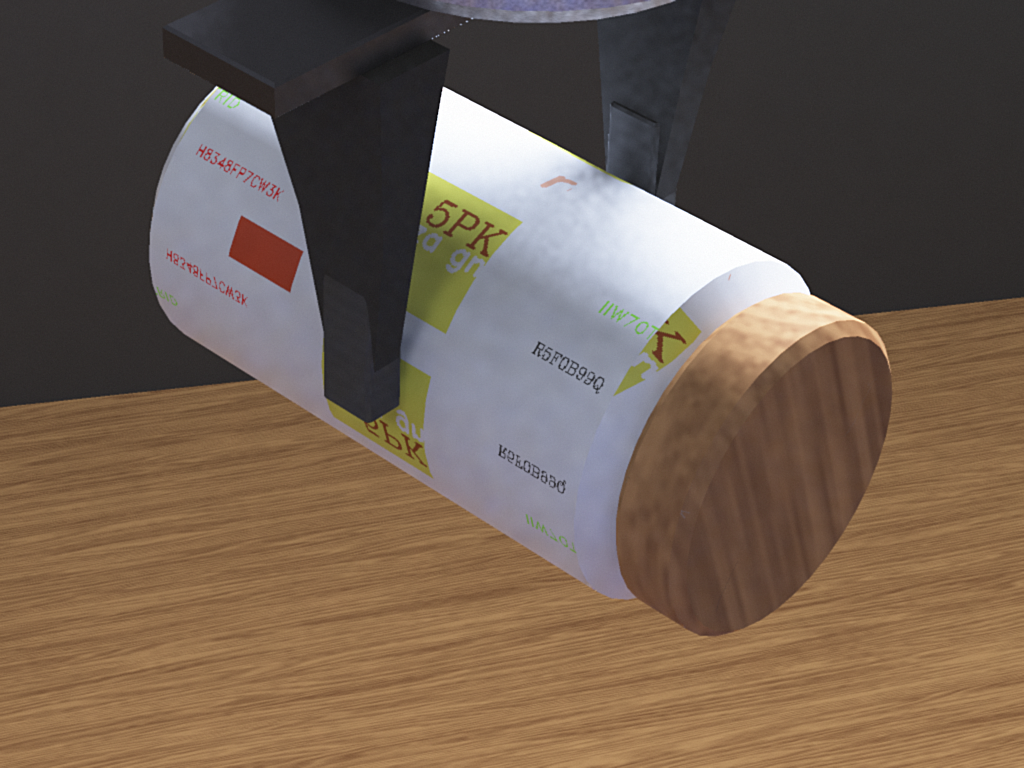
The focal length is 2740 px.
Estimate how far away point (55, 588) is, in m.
2.61
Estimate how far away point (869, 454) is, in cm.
47.0
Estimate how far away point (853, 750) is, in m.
2.33
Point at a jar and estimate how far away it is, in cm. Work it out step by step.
Position in the image: (557, 359)
Endpoints: (168, 157), (854, 512)
Size in pixels = sqrt((854 - 168)^2 + (512 - 157)^2) = 772 px
Physical size ≈ 13.7 cm
Depth = focal length * physical size / size in pixels = 2740 * 13.7 / 772 = 48.6 cm
